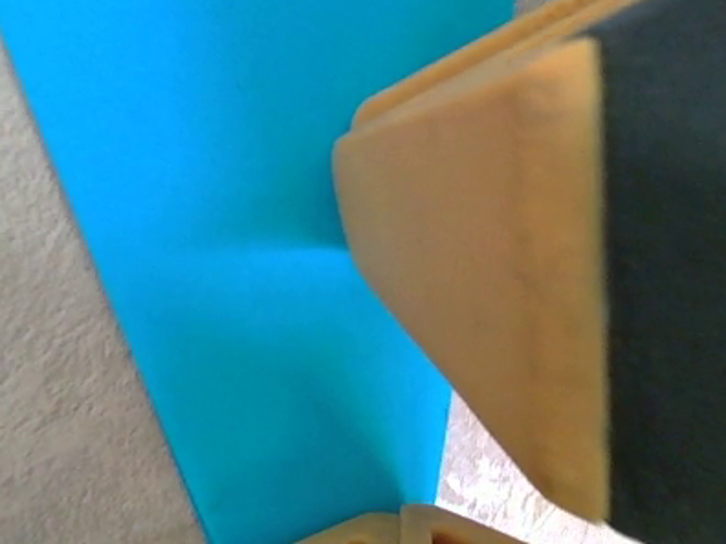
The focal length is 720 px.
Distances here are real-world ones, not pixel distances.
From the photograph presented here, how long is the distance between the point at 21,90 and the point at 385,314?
45mm

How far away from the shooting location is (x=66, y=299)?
71 mm

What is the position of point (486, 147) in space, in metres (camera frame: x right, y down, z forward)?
(0.008, -0.008, 0.047)

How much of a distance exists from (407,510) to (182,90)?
0.182 ft

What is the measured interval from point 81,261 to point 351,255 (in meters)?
0.029

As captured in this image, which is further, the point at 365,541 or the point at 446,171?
the point at 365,541

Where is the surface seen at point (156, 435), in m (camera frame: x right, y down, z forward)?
(-0.022, 0.017, 0.077)

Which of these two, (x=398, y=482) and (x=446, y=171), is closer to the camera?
(x=446, y=171)

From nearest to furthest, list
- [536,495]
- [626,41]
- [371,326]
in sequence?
[626,41]
[371,326]
[536,495]

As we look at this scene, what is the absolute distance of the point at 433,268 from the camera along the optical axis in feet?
0.198

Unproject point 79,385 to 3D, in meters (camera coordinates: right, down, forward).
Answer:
(-0.028, 0.011, 0.072)

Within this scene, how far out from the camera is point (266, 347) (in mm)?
80

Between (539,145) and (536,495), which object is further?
(536,495)

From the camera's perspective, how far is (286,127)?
0.253 ft

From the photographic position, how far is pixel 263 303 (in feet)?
0.258

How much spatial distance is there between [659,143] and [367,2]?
0.049 meters

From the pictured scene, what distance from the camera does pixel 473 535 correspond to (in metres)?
0.081

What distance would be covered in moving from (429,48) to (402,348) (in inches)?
1.43

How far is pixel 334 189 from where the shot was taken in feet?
0.264

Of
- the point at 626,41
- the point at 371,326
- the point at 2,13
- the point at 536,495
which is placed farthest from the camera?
the point at 536,495

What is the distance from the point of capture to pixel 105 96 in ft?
0.223

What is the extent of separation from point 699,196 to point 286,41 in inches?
1.93

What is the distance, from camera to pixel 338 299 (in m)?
0.083
